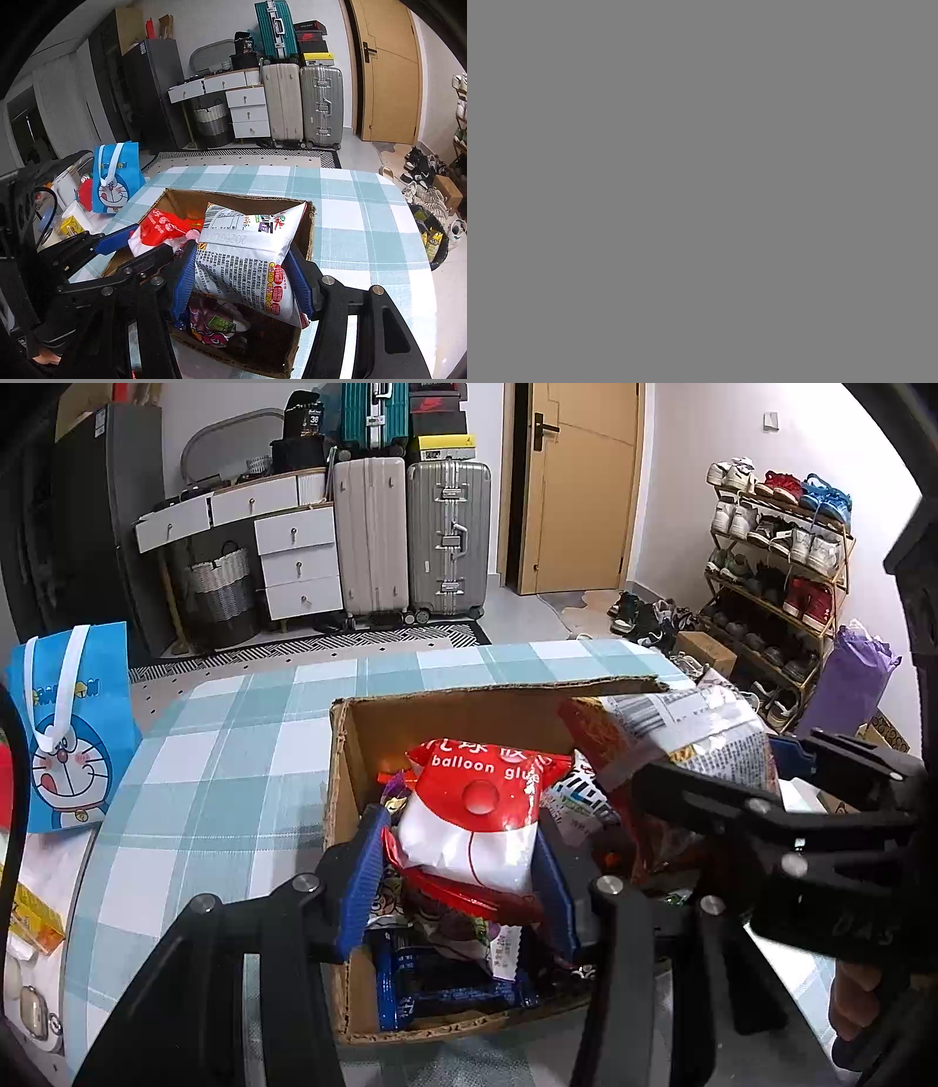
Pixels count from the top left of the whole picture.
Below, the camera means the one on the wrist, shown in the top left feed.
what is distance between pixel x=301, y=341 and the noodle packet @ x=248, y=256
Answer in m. 0.16 meters
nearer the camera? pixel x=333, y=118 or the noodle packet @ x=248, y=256 The noodle packet @ x=248, y=256
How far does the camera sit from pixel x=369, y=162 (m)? 1.40 meters
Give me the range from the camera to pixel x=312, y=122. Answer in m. 1.53 meters
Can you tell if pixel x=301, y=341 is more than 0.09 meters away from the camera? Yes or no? Yes
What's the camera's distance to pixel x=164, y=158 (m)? 2.08 meters
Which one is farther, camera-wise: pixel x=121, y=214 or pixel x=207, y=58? Pixel x=207, y=58
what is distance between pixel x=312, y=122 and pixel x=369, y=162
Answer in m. 0.69 meters
